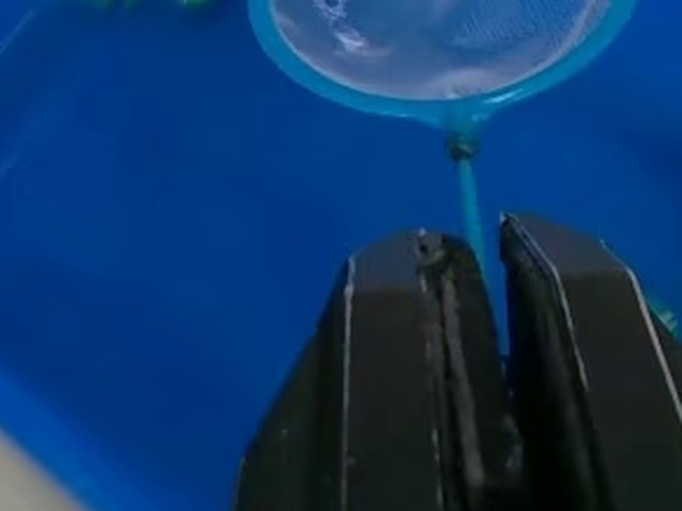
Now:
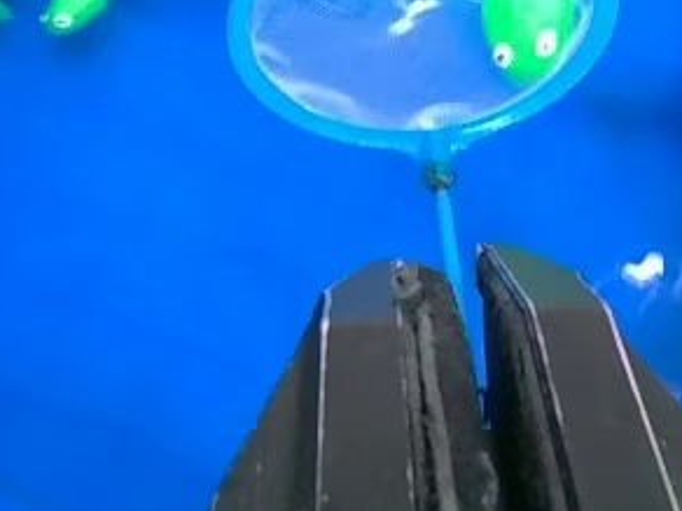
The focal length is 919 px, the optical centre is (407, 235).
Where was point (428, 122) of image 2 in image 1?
moved
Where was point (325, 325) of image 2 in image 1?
on the gripper
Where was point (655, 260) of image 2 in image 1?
hidden
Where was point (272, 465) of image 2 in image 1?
on the gripper
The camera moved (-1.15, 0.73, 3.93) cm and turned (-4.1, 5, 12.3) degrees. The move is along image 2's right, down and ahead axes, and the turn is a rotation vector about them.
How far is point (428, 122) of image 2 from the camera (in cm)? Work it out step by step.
Match in image 1: it moved, so can't triangulate
Depth ≈ 17.3 cm
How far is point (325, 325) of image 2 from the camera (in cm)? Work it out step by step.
Match in image 1: it moves with the camera, so can't triangulate
Depth ≈ 7.3 cm
